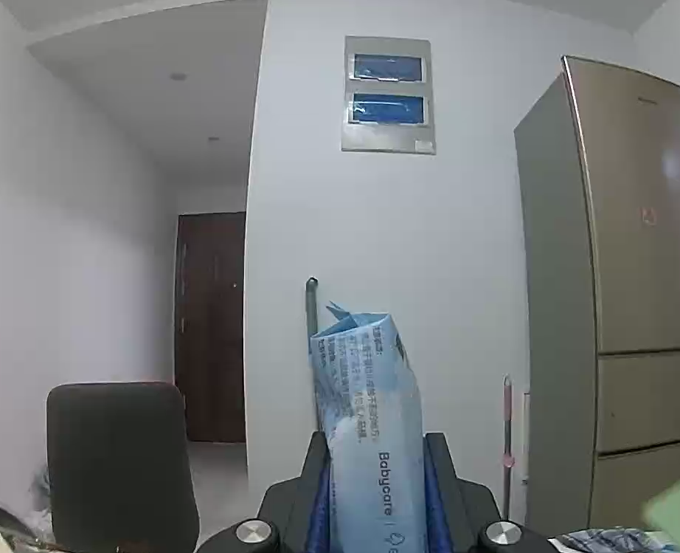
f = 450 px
Tell me the distance between the camera and the surface at x=162, y=534. Reply in plain English.
=> The distance from the camera to the surface at x=162, y=534 comes out to 0.97m.
What is the distance between the camera and the surface at x=250, y=215? Reply in plain English.
=> The range from the camera to the surface at x=250, y=215 is 1.52m.
how far apart the surface at x=545, y=268 and the surface at x=250, y=215
Reply in plain English.
=> In the real scene, the surface at x=545, y=268 and the surface at x=250, y=215 are separated by 0.98m, point to point.
Is the camera closer to the surface at x=186, y=364 than to the surface at x=445, y=153?
=> No.
Depth to the surface at x=545, y=268, please. Reply in plain English.
=> The depth of the surface at x=545, y=268 is 1.31m.
The surface at x=675, y=184: less than 2.1m from camera?
=> Yes.
What's the distance from my viewpoint to the surface at x=574, y=52? Reply in plain English.
=> In camera coordinates, the surface at x=574, y=52 has a depth of 1.64m.
